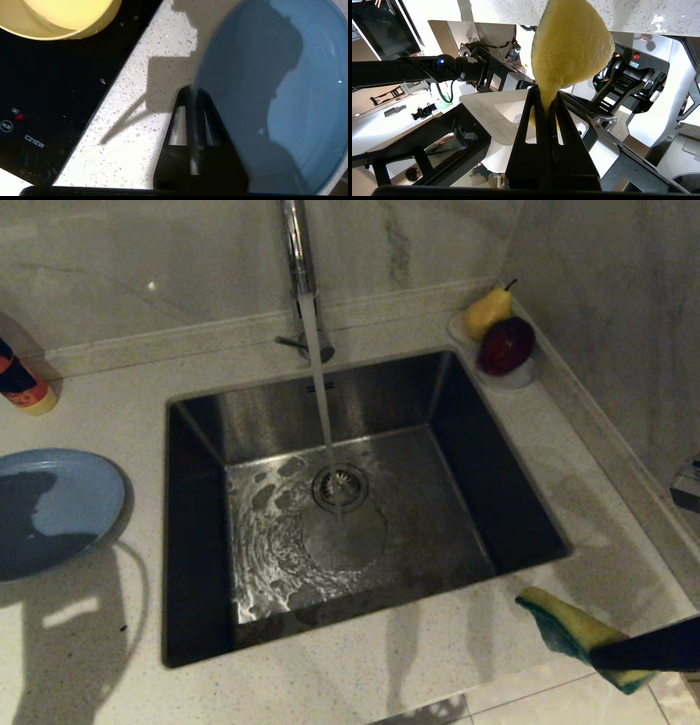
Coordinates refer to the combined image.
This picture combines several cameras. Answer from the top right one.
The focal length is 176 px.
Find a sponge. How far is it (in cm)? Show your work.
Location: (569, 46)
Opposite edges: (532, 69), (599, 15)
Size in the image = sqrt((599 - 532)^2 + (69 - 15)^2) = 86 px
Real size: about 5.4 cm
Depth = focal length * real size / size in the image = 176 * 5.4 / 86 = 11.1 cm
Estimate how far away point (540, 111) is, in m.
0.101
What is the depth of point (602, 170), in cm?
37.8
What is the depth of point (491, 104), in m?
0.325
